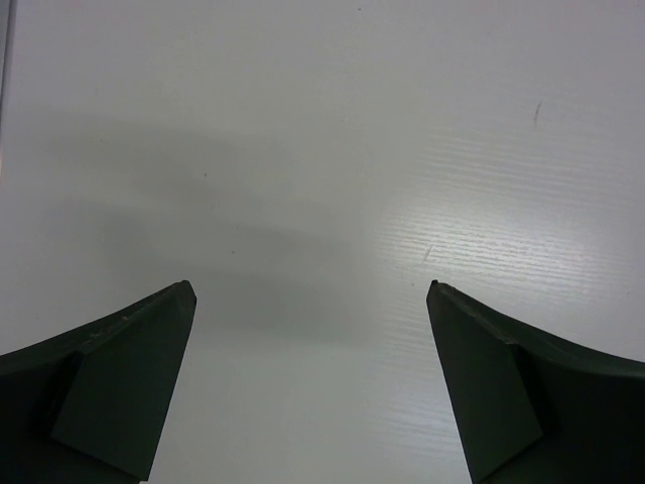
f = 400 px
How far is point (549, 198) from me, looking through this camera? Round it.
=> 25 cm.
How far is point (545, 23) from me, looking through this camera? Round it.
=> 24 cm.
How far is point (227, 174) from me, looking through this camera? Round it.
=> 25 cm.
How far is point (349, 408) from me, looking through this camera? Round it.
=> 26 cm.
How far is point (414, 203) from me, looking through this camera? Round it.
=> 25 cm.
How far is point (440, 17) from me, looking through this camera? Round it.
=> 24 cm.
